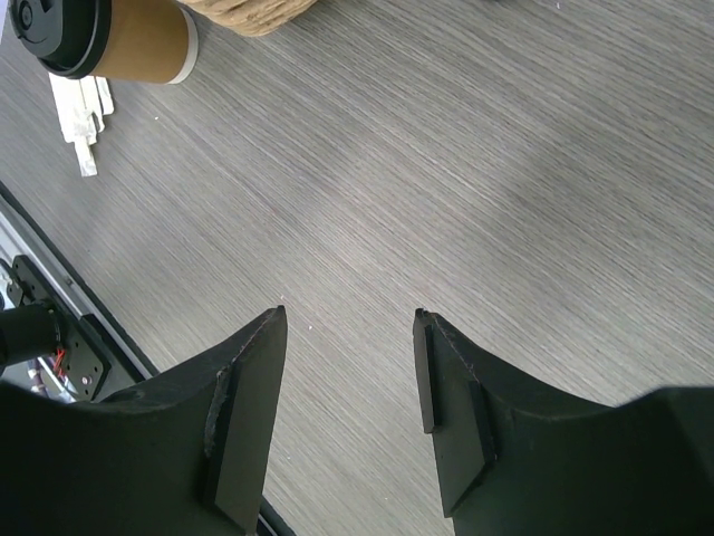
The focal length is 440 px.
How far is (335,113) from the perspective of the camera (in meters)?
0.308

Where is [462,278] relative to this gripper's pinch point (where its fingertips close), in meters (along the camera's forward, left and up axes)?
(0.133, -0.070, 0.011)

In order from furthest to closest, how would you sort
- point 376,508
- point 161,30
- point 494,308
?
point 376,508 > point 161,30 > point 494,308

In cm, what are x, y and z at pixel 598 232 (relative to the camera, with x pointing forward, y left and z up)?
(24.2, -13.4, 1.9)

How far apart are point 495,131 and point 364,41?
109 millimetres

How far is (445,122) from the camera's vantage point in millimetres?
273

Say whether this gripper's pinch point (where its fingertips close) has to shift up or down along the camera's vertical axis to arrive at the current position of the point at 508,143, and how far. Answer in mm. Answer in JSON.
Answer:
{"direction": "up", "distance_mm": 91}

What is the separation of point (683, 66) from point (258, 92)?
271mm

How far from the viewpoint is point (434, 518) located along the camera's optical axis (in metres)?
0.319

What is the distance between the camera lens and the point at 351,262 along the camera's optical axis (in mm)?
320

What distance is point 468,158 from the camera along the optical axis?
270 millimetres

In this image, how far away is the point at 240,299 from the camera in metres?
0.378

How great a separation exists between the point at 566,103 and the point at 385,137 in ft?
0.363

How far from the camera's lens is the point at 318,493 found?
36.9 cm

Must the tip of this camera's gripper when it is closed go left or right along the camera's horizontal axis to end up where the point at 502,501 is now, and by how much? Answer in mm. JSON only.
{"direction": "right", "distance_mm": 26}

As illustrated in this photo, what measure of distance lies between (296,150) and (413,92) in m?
0.099

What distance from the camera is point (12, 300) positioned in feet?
1.810

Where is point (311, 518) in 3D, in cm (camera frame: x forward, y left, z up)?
(37.8, 4.1, -21.9)

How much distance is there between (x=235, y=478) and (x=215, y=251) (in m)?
0.313

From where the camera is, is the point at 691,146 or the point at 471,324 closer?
the point at 691,146

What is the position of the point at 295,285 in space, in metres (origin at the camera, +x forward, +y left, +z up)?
(0.348, 0.051, -0.014)

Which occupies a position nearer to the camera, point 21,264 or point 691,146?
point 691,146

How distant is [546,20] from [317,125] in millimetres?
158

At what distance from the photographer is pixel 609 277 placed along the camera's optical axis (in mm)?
243

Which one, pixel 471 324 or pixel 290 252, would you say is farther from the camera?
pixel 290 252

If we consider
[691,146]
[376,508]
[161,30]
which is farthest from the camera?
[376,508]

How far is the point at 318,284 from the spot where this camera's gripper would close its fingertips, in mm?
189
